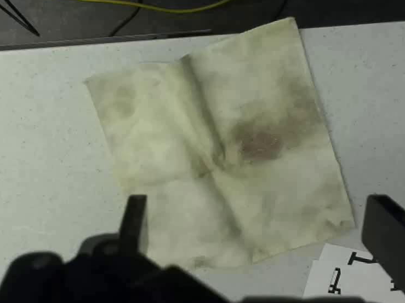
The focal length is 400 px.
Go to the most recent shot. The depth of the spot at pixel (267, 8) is 51.7 inches.
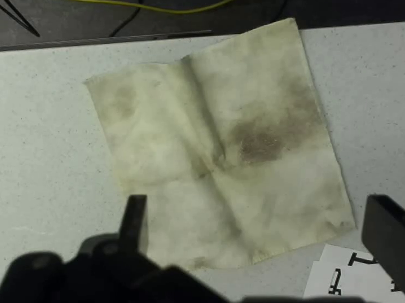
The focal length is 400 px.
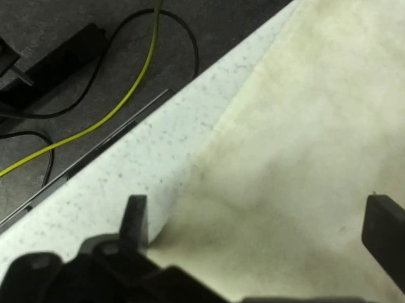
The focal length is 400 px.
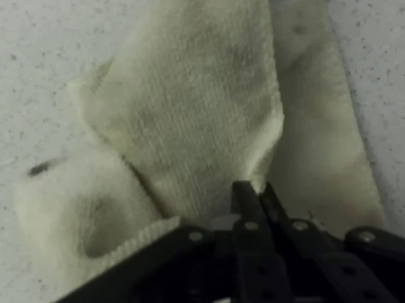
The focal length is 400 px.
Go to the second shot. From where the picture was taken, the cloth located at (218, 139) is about 19.8 inches away.
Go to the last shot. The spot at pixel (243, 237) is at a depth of 4.8 inches.
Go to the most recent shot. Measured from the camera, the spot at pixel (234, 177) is 7.4 inches away.
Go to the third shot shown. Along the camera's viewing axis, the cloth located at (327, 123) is 7.9 inches out.
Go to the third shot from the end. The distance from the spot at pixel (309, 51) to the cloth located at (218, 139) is 5.9 inches.
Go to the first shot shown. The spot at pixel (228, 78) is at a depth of 19.1 inches.
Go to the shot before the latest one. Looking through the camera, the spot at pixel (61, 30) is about 40.1 inches away.
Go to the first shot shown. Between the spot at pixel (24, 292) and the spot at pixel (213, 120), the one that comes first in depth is the spot at pixel (24, 292).
